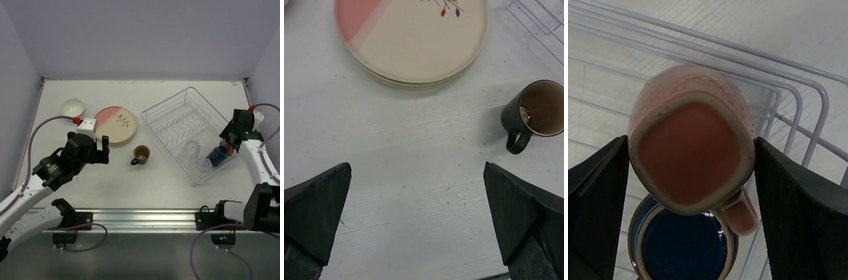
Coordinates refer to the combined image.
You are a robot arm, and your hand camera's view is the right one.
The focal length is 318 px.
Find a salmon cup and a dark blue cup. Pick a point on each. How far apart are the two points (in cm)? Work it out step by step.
Salmon cup: at (690, 142), depth ≈ 11.9 cm
Dark blue cup: at (686, 254), depth ≈ 14.9 cm
Offset across the image ≈ 5.8 cm
Depth offset = 14.9 − 11.9 = 3.0 cm
Total distance = √(offset across the image² + depth offset²) = √(5.8² + 3.0²) = 6.5 cm
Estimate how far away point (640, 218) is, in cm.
15.7
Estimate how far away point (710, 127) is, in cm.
11.9
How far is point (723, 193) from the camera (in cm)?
12.5
